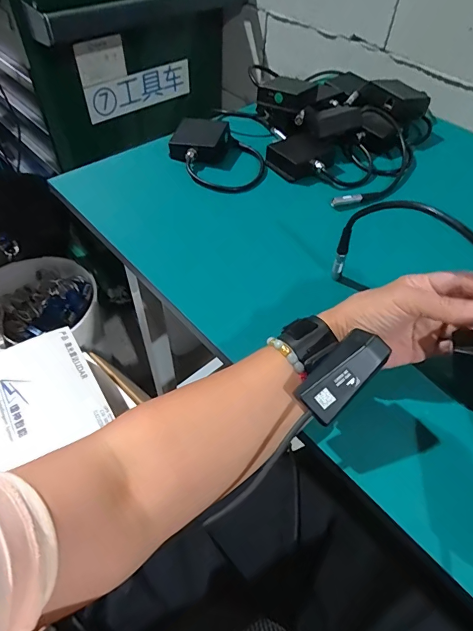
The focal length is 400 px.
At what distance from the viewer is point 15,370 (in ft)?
2.375

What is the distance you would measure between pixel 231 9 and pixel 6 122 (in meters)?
0.681

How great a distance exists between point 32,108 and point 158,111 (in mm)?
353

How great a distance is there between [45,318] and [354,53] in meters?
0.886

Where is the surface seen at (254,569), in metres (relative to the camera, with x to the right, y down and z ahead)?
(0.018, 0.253, 0.396)

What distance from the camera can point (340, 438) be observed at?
32.0 cm

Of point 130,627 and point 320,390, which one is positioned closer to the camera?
point 320,390

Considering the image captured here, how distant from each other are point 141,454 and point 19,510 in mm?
74

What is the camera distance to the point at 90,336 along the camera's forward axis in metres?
0.985

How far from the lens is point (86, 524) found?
0.218m

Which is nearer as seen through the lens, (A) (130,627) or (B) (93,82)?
(A) (130,627)

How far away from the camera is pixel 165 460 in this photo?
25.3cm

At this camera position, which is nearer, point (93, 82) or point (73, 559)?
point (73, 559)

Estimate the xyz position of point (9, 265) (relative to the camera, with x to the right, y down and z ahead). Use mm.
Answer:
(-585, -128, 1023)

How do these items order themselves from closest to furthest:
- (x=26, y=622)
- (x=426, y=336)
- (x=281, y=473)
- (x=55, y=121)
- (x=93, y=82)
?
1. (x=26, y=622)
2. (x=426, y=336)
3. (x=281, y=473)
4. (x=93, y=82)
5. (x=55, y=121)

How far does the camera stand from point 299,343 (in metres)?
0.315

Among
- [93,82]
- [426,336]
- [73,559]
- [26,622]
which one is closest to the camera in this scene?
[26,622]

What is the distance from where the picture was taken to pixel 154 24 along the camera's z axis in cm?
78.6

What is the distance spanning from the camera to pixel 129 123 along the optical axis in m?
0.948

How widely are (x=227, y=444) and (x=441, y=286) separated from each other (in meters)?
0.206

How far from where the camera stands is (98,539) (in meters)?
0.222

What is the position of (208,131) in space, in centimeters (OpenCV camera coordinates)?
(-4.3, -28.2, 61.0)

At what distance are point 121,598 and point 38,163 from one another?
3.435ft
